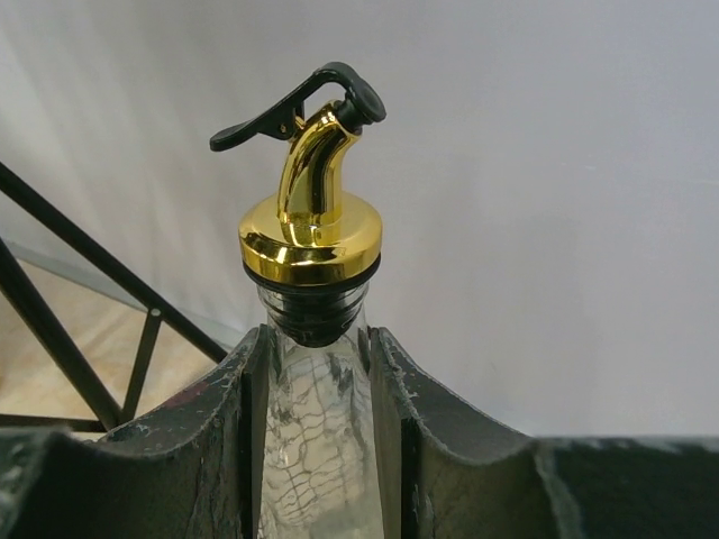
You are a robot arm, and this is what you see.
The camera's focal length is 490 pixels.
Is it more than 24 cm from the camera to the surface at (x=321, y=203)? Answer yes or no.
no
Of the surface at (x=454, y=209) and the surface at (x=384, y=311), which sits deeper in the scene?
the surface at (x=384, y=311)
Is the surface at (x=412, y=271) located more distant from the camera compared to the surface at (x=120, y=482)? Answer yes or no.
yes
The surface at (x=134, y=184) and the surface at (x=202, y=26): which one is nearer to the camera?
the surface at (x=202, y=26)
